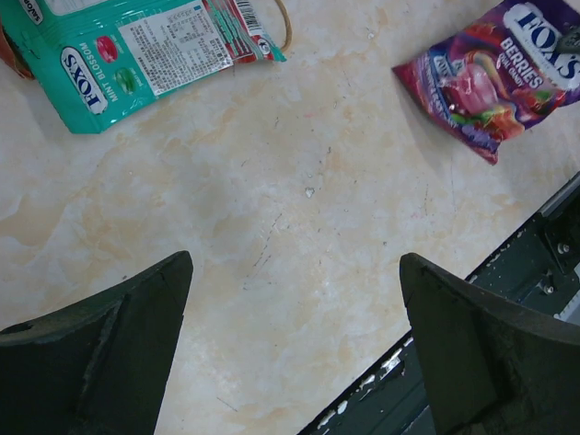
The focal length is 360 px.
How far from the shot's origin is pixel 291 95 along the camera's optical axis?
0.307 m

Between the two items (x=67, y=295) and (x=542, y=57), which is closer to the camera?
(x=67, y=295)

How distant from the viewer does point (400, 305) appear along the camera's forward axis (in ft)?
1.113

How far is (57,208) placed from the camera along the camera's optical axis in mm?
235

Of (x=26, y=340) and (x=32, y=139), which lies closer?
(x=26, y=340)

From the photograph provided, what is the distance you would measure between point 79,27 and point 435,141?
32.1 cm

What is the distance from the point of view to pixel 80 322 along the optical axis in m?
0.080

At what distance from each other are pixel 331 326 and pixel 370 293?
1.88 inches

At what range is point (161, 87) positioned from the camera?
0.776 feet

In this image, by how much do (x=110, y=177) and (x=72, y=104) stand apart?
0.051 metres

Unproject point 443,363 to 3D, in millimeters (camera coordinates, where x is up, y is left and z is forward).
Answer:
(-43, -45, 105)

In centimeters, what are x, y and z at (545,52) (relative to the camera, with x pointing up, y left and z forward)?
(15.0, -23.2, 32.0)

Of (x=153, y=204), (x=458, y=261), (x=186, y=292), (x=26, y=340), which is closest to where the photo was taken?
(x=26, y=340)

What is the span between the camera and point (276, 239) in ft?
0.966

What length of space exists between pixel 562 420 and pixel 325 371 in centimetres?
26.1

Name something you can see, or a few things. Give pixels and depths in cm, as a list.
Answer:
- teal snack packet [133, 51]: 23.3 cm
- black base rail [519, 290]: 40.0 cm

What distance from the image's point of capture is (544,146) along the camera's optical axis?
44.1 centimetres

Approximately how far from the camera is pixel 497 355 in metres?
0.077
